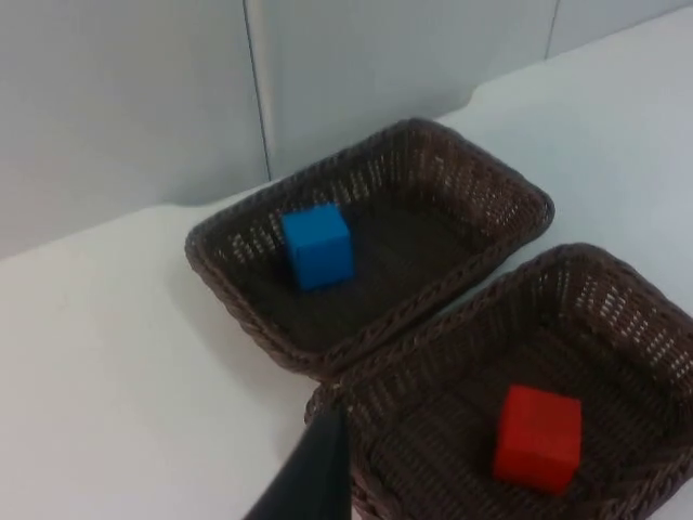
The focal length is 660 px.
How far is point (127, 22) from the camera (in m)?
0.565
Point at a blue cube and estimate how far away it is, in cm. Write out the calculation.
Pixel: (316, 233)
Edges: (310, 209), (329, 284)
Size in the image = √((329 − 310)² + (284 − 209)²) = 77 px
Actual size ≈ 6.9 cm
Depth = focal length × actual size ÷ size in the image = 660 × 6.9 ÷ 77 = 59.1 cm
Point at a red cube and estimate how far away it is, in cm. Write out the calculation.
Pixel: (539, 428)
Edges: (528, 486), (551, 393)
Size in the image = √((551 − 528)² + (486 − 393)²) = 96 px
Actual size ≈ 6.7 cm
Depth = focal length × actual size ÷ size in the image = 660 × 6.7 ÷ 96 = 46.1 cm
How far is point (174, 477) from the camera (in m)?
0.501
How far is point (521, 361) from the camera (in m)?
0.549
